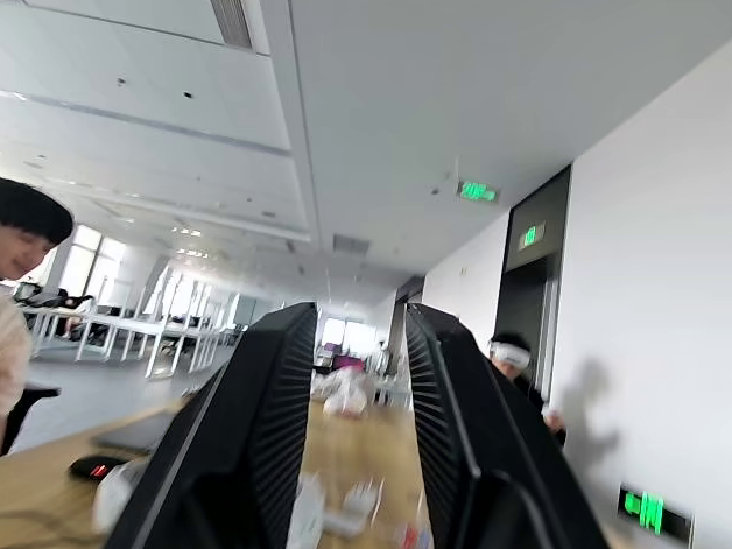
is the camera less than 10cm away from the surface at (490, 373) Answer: yes
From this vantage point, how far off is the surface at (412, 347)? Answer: 7.9cm
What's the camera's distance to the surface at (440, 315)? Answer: 7.9cm
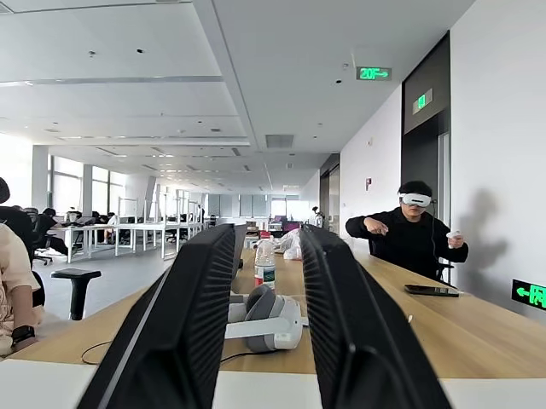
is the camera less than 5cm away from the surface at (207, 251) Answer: no
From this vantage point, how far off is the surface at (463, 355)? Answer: 49.6cm
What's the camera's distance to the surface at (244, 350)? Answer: 49.9cm
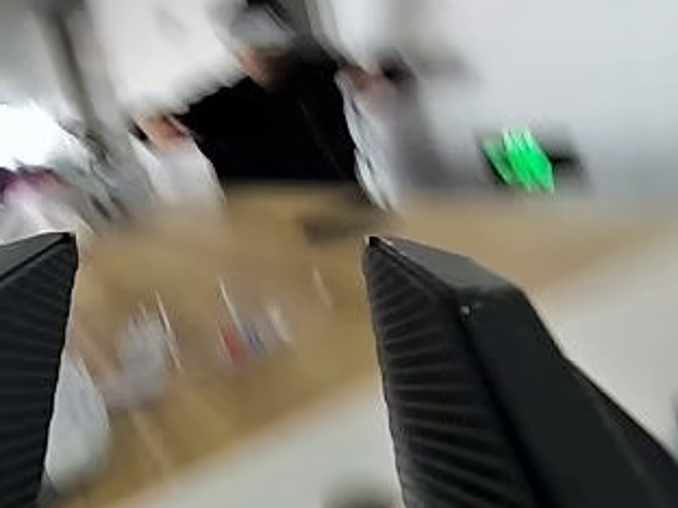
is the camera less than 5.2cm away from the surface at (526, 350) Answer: no
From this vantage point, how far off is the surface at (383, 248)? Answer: 9.6cm
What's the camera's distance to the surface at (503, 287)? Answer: 7.6cm
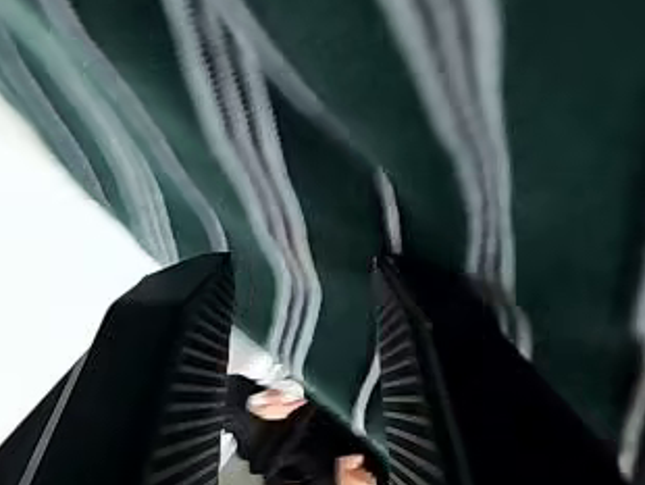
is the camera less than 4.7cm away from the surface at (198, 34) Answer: no
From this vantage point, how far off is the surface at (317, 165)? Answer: 9.2cm
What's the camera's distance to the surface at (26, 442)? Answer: 6.1cm
